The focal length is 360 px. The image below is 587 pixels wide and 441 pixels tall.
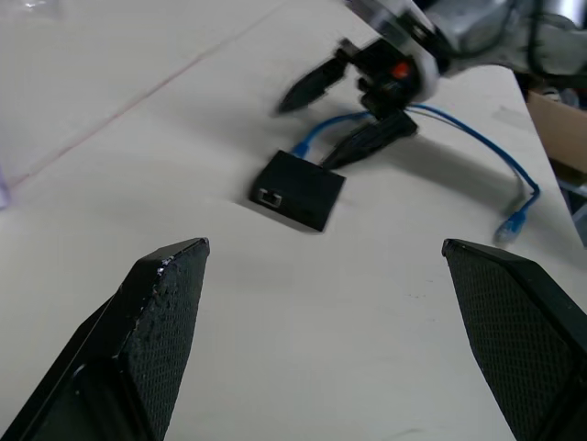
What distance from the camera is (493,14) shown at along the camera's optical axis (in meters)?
0.271

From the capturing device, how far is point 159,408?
0.218 ft

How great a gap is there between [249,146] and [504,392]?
23.9 cm

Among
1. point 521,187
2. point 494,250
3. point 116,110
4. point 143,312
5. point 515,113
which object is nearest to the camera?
point 143,312

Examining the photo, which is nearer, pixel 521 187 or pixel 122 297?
pixel 122 297

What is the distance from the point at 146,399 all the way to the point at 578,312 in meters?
0.078

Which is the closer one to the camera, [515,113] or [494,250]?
[494,250]

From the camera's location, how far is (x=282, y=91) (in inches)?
13.80

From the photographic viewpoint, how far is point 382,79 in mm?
284

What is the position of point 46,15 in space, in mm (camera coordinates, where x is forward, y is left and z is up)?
(346, 240, 201)

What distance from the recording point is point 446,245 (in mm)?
105

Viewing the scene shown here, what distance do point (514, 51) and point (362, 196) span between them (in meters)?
0.168

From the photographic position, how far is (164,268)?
0.240ft

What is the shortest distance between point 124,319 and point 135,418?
0.017 meters

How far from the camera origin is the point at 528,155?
396 millimetres

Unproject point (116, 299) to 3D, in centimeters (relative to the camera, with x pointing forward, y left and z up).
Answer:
(6.6, 3.2, -1.4)

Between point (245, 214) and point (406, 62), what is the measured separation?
17.0 cm

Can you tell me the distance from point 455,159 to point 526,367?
31.2 cm

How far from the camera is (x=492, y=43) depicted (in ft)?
0.916

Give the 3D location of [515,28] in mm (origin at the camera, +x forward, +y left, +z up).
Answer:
(272, -169, 148)

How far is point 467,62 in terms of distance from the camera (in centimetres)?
29.1

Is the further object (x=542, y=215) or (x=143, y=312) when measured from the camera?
(x=542, y=215)

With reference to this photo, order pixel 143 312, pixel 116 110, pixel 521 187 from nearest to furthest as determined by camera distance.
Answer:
pixel 143 312 → pixel 116 110 → pixel 521 187
